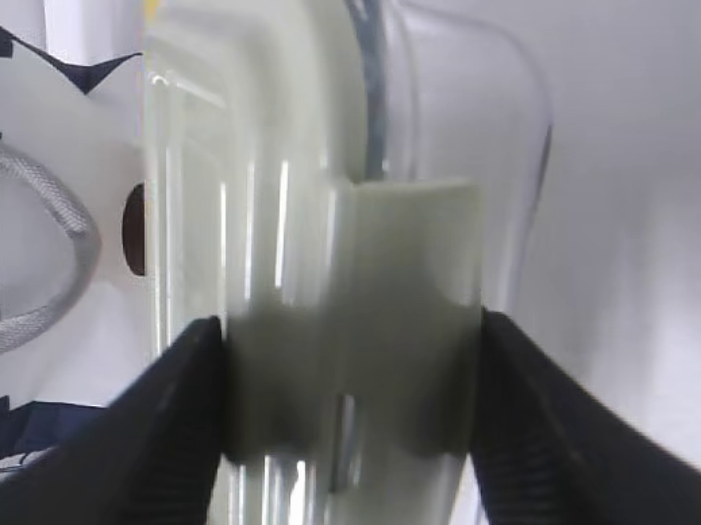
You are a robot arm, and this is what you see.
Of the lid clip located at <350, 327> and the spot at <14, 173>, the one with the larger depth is the spot at <14, 173>.
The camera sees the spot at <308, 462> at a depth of 11 centimetres.
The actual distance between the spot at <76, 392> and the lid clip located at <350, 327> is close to 35 centimetres.
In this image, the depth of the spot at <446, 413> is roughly 11 centimetres.
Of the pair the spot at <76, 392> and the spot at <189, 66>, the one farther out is the spot at <76, 392>.
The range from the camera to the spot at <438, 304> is 10 centimetres.
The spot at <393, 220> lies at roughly 10 centimetres from the camera.
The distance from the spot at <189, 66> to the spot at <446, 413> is 8 centimetres.
